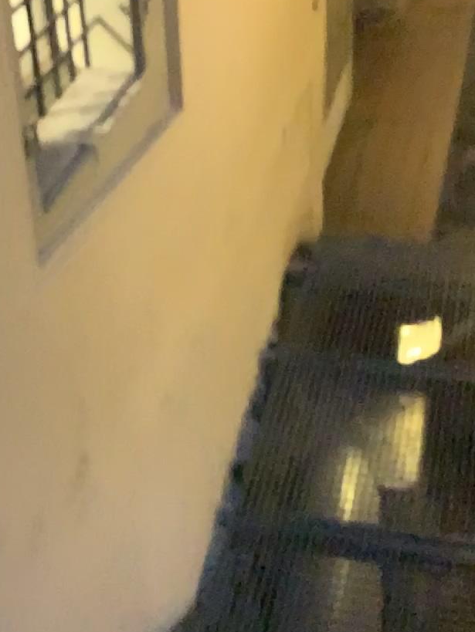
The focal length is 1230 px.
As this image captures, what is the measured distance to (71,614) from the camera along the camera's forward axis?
313 centimetres

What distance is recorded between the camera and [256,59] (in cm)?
452

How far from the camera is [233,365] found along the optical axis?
4.67 metres

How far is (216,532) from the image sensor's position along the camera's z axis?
4.31 m

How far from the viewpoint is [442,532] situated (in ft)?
13.6

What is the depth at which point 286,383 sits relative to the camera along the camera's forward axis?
16.0 feet

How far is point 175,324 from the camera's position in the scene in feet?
12.9

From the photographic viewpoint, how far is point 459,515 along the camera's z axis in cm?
422

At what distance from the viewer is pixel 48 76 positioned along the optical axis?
3233 mm
